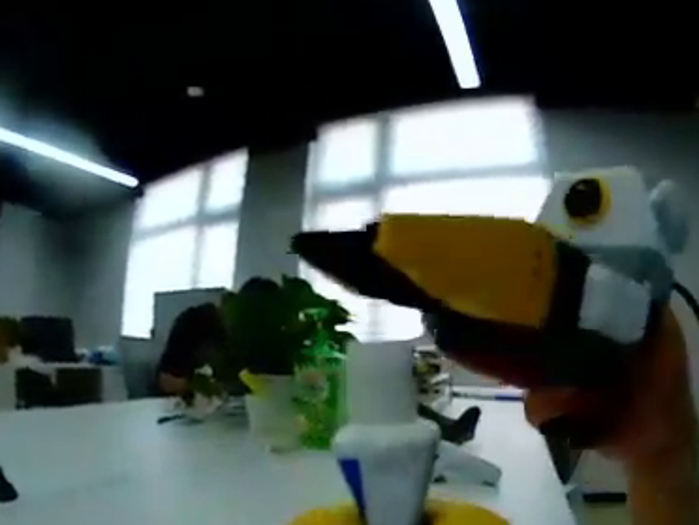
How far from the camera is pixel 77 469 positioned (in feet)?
1.359

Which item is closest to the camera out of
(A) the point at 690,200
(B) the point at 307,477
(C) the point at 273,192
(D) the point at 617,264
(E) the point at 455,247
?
(E) the point at 455,247

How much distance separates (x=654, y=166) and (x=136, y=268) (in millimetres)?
4703

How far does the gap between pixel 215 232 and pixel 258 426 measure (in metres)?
2.905

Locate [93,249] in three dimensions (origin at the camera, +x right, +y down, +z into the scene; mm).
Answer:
(-3344, -309, 4331)

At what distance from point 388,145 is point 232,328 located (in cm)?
223.5

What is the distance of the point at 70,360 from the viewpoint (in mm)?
2476

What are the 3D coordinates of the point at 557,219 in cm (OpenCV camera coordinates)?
(10.1, -2.5, 17.5)

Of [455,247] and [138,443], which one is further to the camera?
[138,443]

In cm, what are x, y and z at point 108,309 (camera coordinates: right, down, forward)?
(-282.0, 41.8, 392.0)

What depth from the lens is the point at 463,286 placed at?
0.091 metres

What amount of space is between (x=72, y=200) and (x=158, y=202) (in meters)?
1.905

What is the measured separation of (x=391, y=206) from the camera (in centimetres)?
269.1

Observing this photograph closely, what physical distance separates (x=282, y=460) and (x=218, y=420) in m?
0.384

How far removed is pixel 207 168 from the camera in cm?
362.7

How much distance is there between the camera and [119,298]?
384.7 cm

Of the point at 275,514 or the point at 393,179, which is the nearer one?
the point at 275,514

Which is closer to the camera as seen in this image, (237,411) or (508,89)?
(237,411)

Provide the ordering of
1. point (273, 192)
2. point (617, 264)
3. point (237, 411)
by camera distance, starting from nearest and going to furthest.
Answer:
1. point (617, 264)
2. point (237, 411)
3. point (273, 192)

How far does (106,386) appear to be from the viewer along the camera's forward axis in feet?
8.397

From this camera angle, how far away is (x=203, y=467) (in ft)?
1.691

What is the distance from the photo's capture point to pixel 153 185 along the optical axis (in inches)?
157.60

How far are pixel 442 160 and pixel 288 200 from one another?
1.209 meters
